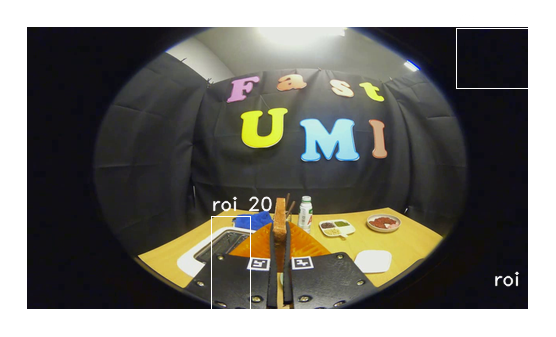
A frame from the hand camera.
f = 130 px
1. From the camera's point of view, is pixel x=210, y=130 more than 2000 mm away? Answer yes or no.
no
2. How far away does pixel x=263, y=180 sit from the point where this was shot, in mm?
769 mm
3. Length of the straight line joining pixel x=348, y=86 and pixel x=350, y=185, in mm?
877 mm
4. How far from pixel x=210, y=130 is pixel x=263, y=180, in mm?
605 mm
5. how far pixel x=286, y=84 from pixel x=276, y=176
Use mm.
812 mm
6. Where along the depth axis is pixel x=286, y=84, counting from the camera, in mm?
758 mm
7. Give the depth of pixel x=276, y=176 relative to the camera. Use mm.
761 mm
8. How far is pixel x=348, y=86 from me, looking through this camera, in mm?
683 mm
